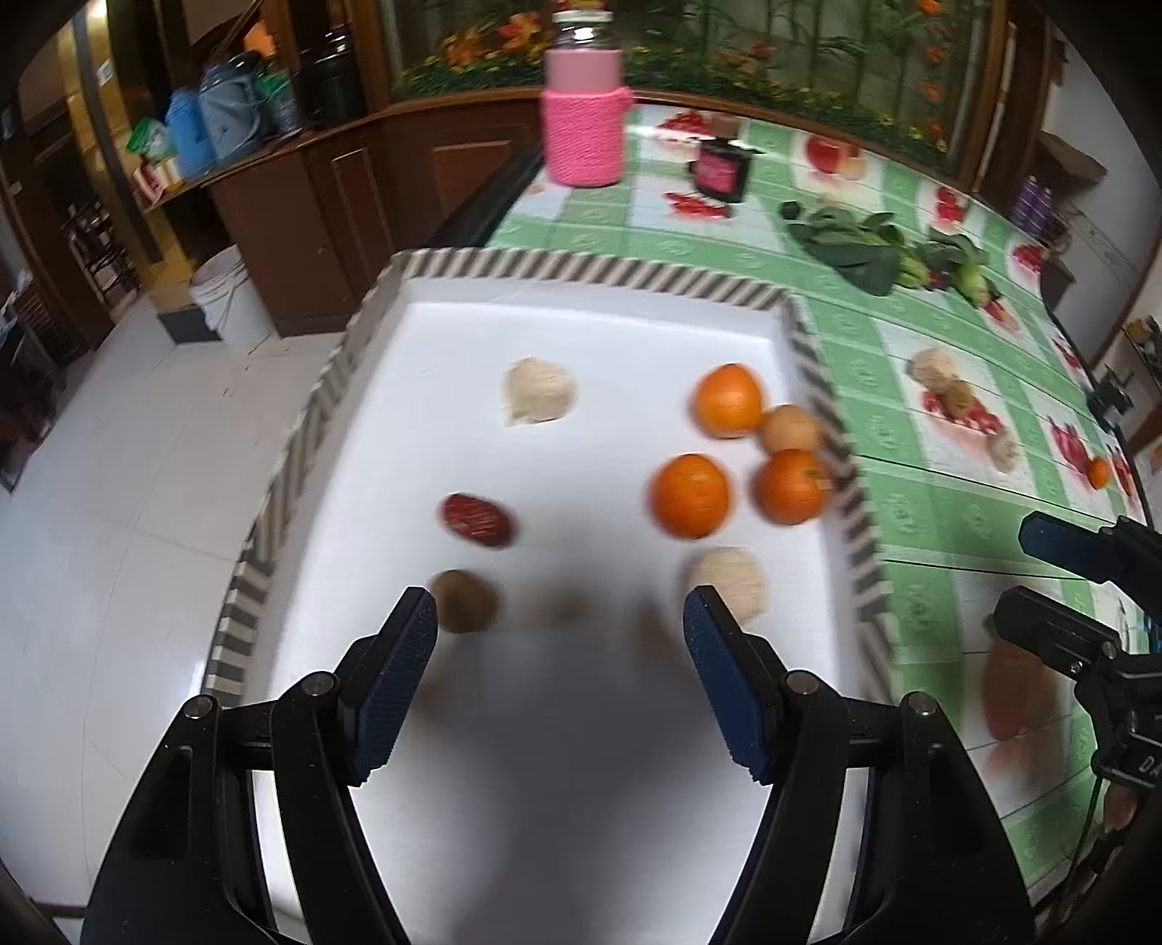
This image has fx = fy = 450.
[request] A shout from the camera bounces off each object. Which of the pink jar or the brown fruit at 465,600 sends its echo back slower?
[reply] the pink jar
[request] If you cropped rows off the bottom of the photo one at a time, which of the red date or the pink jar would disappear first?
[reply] the red date
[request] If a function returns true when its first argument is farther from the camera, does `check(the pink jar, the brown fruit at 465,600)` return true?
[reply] yes
